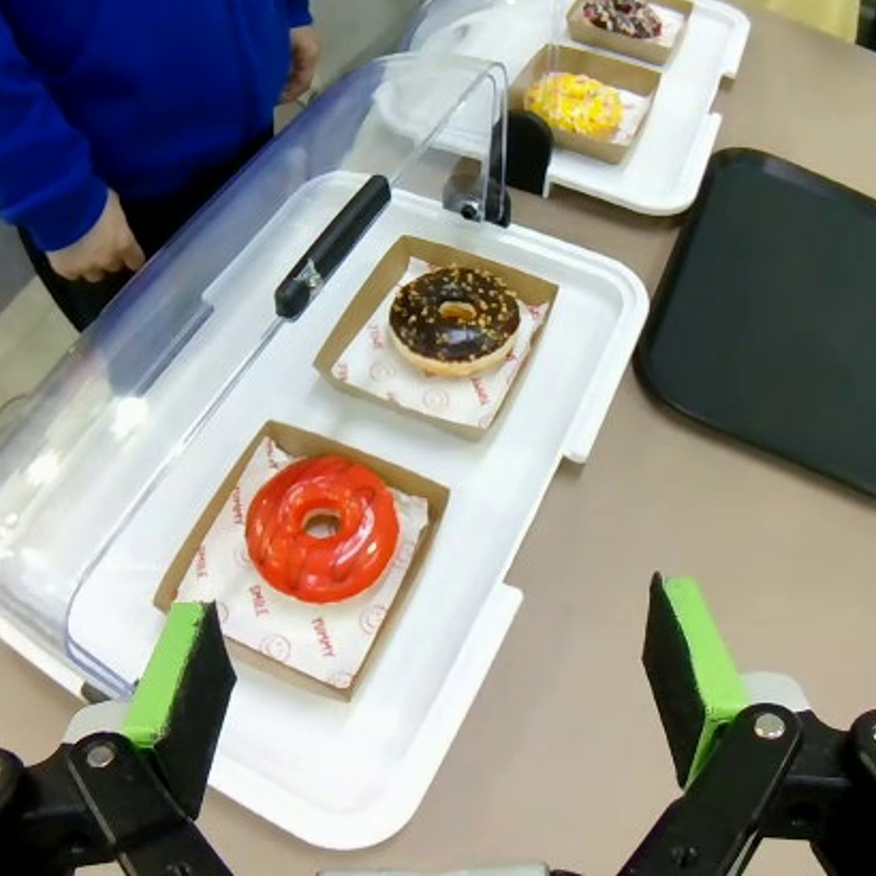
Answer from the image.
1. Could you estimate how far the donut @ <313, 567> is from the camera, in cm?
43.1 cm.
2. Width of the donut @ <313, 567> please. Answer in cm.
9.1 cm.
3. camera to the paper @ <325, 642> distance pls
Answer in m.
0.438 m.
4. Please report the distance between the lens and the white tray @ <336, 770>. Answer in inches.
15.4 in.
